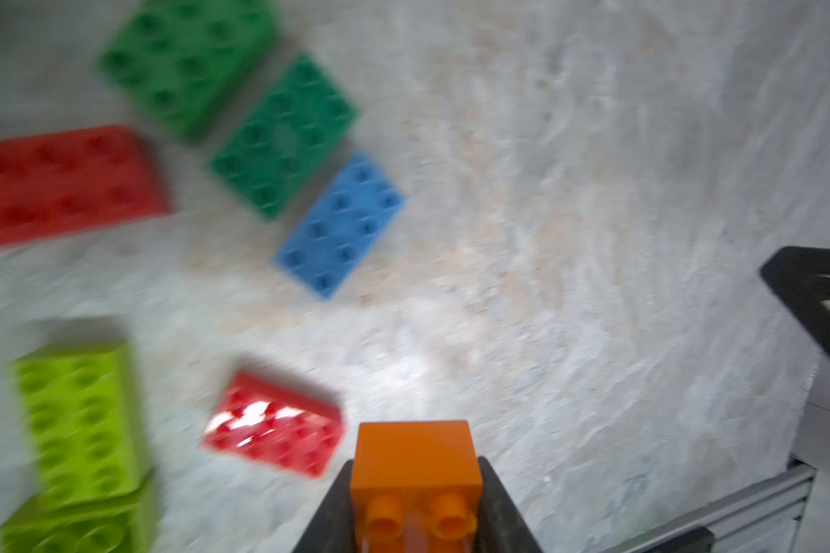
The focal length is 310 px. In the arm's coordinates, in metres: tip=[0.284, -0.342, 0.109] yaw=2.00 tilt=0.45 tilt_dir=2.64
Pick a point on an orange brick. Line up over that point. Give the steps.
Orange brick: at (416, 453)
Going straight down, the gripper lands at: (417, 468)
Offset right in the picture ≈ -0.006 m
Offset up in the picture ≈ 0.017 m
Picture right, in the arm's axes = (cos(yaw), sin(yaw)) = (cos(2.00), sin(2.00)) = (-0.416, 0.909)
Picture up, in the arm's axes = (-sin(yaw), cos(yaw)) = (-0.909, -0.416)
Move = offset right · picture right + offset up · picture up = -0.006 · (-0.416, 0.909) + 0.017 · (-0.909, -0.416) = (-0.013, -0.013) m
Target = tip + move = (0.284, -0.342) + (-0.013, -0.013) = (0.271, -0.355) m
Length of the move = √((-0.013)² + (-0.013)²) = 0.018 m
Lined up before moving (within 0.02 m)? 0.018 < 0.02, so yes
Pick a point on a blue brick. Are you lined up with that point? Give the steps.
Blue brick: at (340, 225)
Going straight down, the gripper lands at: (417, 468)
Offset right in the picture ≈ -0.009 m
Offset up in the picture ≈ 0.068 m
Picture right, in the arm's axes = (cos(yaw), sin(yaw)) = (cos(2.00), sin(2.00)) = (-0.416, 0.909)
Picture up, in the arm's axes = (-sin(yaw), cos(yaw)) = (-0.909, -0.416)
Move = offset right · picture right + offset up · picture up = -0.009 · (-0.416, 0.909) + 0.068 · (-0.909, -0.416) = (-0.058, -0.036) m
Target = tip + move = (0.284, -0.342) + (-0.058, -0.036) = (0.226, -0.378) m
Length of the move = √((-0.058)² + (-0.036)²) = 0.068 m
Lined up (within 0.02 m)? 0.068 ≥ 0.02, so no
